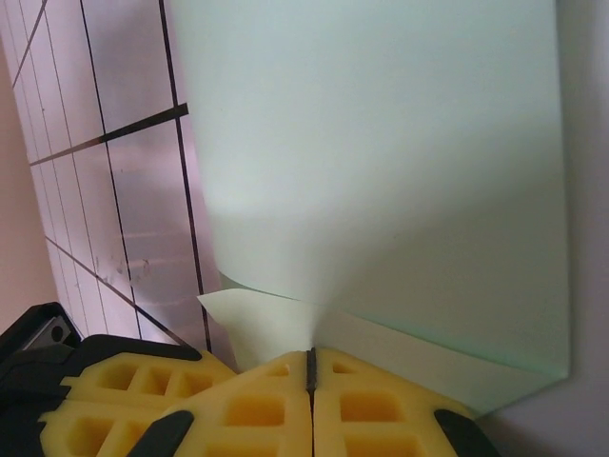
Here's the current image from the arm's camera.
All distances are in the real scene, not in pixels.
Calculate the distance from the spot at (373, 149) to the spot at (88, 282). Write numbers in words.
thirty-four centimetres
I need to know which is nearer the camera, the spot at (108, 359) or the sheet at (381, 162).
the sheet at (381, 162)
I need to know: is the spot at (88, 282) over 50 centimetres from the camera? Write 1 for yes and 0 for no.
0
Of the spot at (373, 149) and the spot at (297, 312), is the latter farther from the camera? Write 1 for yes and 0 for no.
1
